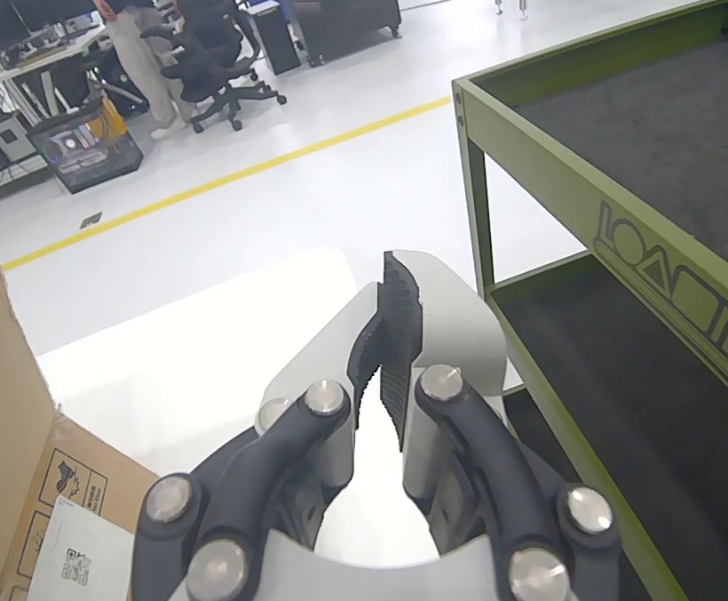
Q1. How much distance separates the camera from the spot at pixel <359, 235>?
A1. Around 60.8 in.

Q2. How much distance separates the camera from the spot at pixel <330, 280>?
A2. Around 19.8 in.

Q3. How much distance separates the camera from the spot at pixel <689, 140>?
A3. Around 13.3 in.

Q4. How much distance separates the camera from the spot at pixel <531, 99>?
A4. Around 17.4 in.

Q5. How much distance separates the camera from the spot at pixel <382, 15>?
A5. Around 110.6 in.

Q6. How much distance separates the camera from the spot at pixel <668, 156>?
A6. Around 13.1 in.

